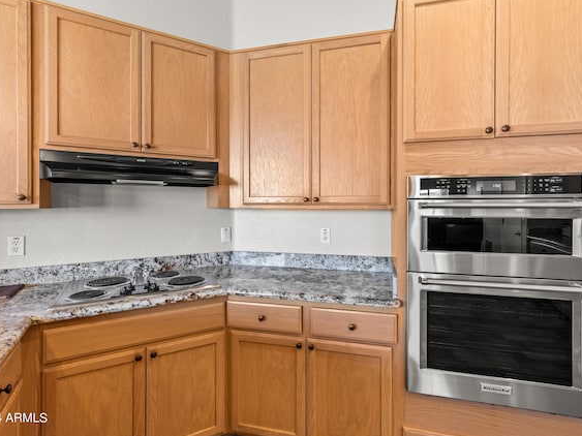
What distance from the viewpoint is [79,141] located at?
6.51 ft

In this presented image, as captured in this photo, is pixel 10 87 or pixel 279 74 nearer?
pixel 10 87

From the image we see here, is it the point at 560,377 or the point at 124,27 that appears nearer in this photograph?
the point at 560,377

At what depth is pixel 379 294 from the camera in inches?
74.0

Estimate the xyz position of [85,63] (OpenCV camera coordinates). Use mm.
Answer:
(-1118, -842, 2006)

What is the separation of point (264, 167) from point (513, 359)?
1759 mm

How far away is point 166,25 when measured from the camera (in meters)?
2.46

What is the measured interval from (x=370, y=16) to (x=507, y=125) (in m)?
1.34

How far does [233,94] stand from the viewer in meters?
2.51

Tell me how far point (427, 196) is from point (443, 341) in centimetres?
70

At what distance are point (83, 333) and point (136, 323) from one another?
0.74 ft

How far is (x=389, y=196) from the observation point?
7.08ft

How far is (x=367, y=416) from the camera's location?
1.84 m

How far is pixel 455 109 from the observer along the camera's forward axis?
169 centimetres

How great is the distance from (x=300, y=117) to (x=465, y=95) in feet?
3.34

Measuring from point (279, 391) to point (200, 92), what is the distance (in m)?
1.89

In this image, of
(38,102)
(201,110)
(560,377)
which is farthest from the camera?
(201,110)

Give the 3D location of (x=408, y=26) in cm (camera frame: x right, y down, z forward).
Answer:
(58, -94, 174)

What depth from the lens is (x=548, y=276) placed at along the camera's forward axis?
1569 mm

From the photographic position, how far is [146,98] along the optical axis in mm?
2175

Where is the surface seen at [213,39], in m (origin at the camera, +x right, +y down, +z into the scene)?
(-0.56, -1.29, 2.64)

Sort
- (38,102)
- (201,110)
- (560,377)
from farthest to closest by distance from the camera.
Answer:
1. (201,110)
2. (38,102)
3. (560,377)
